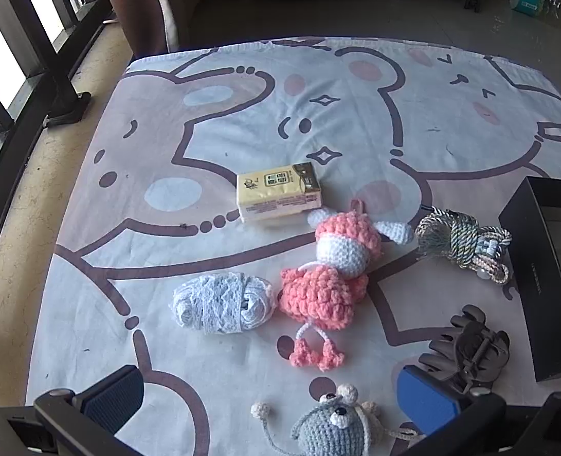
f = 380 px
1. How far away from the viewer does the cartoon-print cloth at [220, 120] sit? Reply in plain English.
Relative to the camera, the cartoon-print cloth at [220, 120] sits at a depth of 457 millimetres.
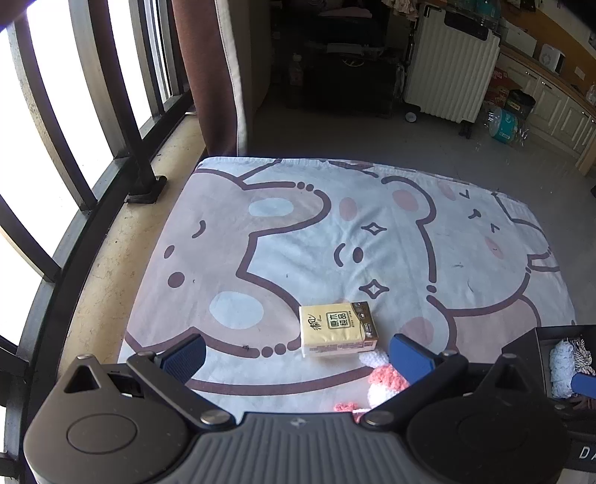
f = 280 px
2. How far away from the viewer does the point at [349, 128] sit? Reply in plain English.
Relative to the camera, the point at [349, 128] sits at a depth of 886 millimetres.
